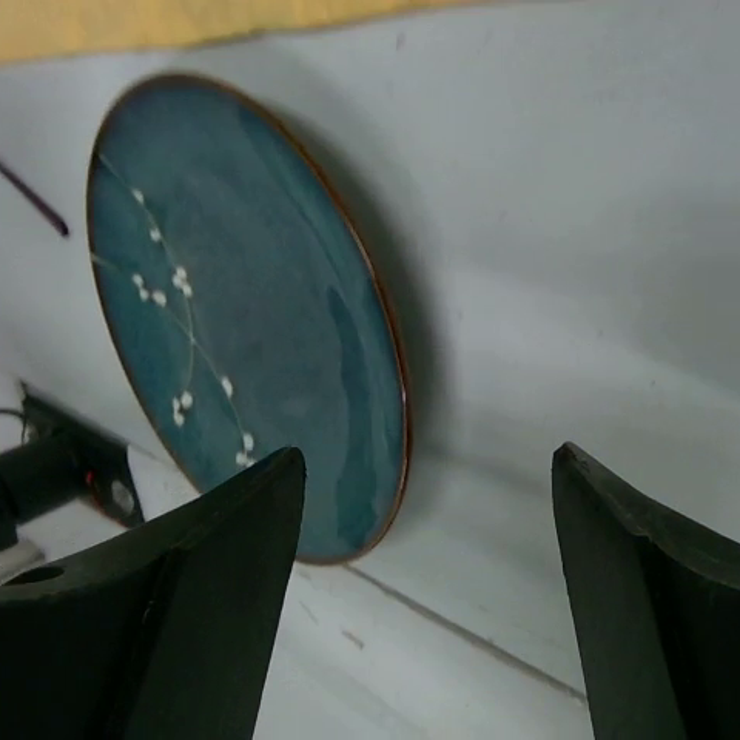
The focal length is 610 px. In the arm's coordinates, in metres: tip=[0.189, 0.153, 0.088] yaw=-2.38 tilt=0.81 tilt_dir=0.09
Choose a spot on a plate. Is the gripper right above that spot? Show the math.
Plate: pixel (247, 309)
Spot straight below the gripper: (558, 372)
Gap right in the image ~ -0.146 m
Gap up in the image ~ -0.002 m
Image right, in the arm's axes = (cos(yaw), sin(yaw)) = (cos(-2.38), sin(-2.38)) = (-0.724, -0.690)
Image up, in the arm's axes = (-sin(yaw), cos(yaw)) = (0.690, -0.724)
Move = gap right * image right + gap up * image up = -0.146 * (-0.724, -0.690) + (-0.002) * (0.690, -0.724) = (0.104, 0.102) m
Goal = tip + move = (0.189, 0.153) + (0.104, 0.102) = (0.293, 0.255) m
Distance to move = sqrt(0.104**2 + 0.102**2) = 0.146 m
Lined up (within 0.02 m)? 0.146 >= 0.02, so no
